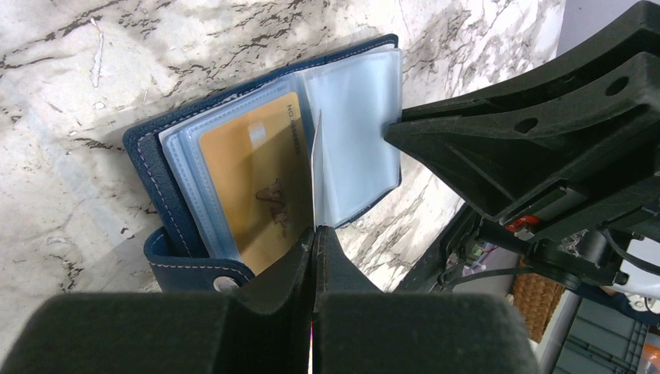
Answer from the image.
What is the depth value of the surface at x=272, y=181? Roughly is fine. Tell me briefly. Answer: Relative to the camera, the surface at x=272, y=181 sits at a depth of 16 cm.
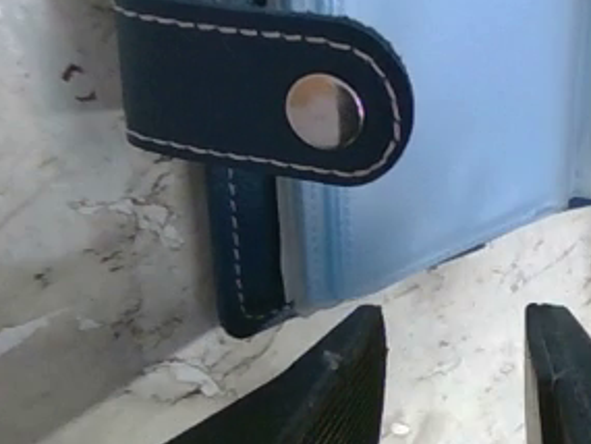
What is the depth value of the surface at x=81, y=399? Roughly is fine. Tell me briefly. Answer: Relative to the camera, the surface at x=81, y=399 sits at a depth of 15 cm.
